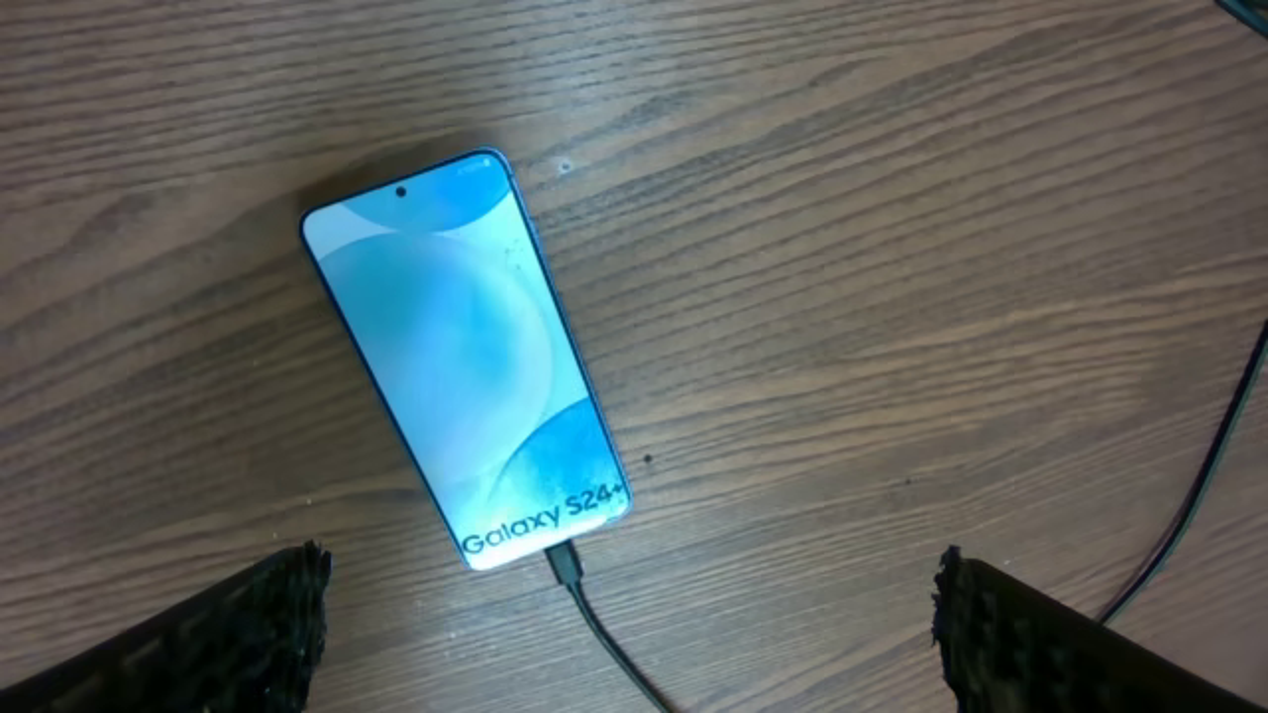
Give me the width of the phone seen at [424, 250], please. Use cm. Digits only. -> 7.4
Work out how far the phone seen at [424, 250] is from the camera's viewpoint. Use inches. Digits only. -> 8.9
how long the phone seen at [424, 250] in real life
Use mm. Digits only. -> 157
